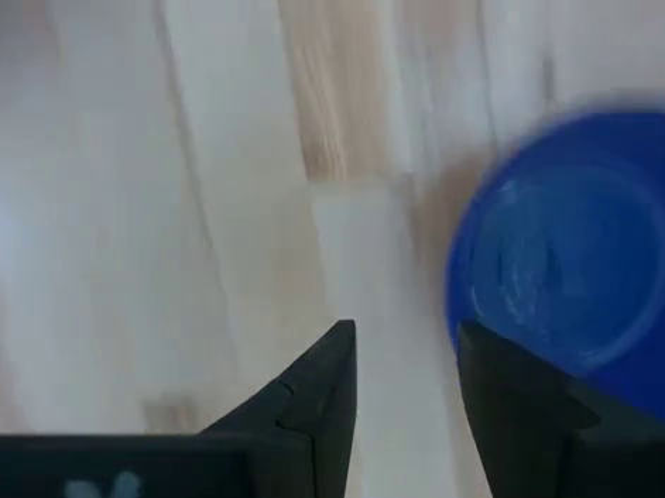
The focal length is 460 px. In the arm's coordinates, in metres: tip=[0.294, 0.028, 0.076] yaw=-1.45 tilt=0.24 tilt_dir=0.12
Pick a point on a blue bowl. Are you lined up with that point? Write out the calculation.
Blue bowl: pixel (626, 253)
Going straight down, the gripper lands at: (389, 281)
Error right in the image ≈ 0.094 m
Error up in the image ≈ 0.012 m
Image right, in the arm's axes = (cos(yaw), sin(yaw)) = (cos(-1.45), sin(-1.45)) = (0.121, -0.993)
Image up, in the arm's axes = (-sin(yaw), cos(yaw)) = (0.993, 0.121)
Move = error right × image right + error up × image up = 0.094 × (0.121, -0.993) + 0.012 × (0.993, 0.121) = (0.023, -0.092) m
New position = tip + move = (0.294, 0.028) + (0.023, -0.092) = (0.317, -0.064) m
Distance to move = √(0.023² + (-0.092)²) = 0.095 m
Lined up (within 0.02 m)? 0.095 ≥ 0.02, so no
